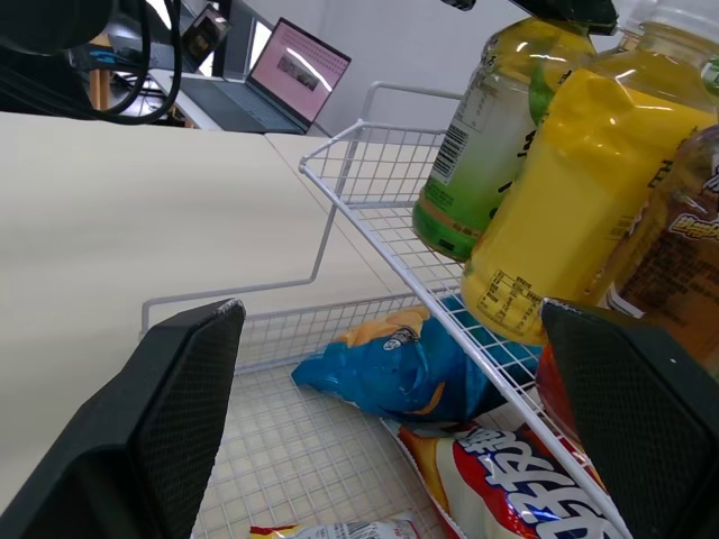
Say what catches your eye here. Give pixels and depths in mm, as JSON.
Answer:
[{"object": "laptop", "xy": [294, 67], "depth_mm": 1157}]

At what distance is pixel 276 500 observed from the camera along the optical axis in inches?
10.22

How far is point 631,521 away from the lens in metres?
0.072

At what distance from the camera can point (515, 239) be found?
198 millimetres

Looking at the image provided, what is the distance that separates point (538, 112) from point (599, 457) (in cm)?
16.3

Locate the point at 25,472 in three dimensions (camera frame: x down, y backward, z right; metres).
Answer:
(0.108, -0.234, -0.181)

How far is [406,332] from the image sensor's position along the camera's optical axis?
9.96 inches

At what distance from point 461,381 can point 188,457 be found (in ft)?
0.740

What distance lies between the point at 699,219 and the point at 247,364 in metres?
0.291

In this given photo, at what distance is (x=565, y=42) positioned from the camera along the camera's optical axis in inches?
7.58

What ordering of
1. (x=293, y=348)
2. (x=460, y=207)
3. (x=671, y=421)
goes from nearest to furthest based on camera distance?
(x=671, y=421), (x=460, y=207), (x=293, y=348)

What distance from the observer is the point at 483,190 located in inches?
8.91

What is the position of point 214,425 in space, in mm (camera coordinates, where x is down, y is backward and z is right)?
(29, -82, -28)

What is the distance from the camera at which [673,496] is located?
63 millimetres

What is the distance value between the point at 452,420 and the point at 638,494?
0.722 feet

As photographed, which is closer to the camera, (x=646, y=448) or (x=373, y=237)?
(x=646, y=448)

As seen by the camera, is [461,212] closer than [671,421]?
No

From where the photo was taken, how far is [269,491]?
26.3 centimetres
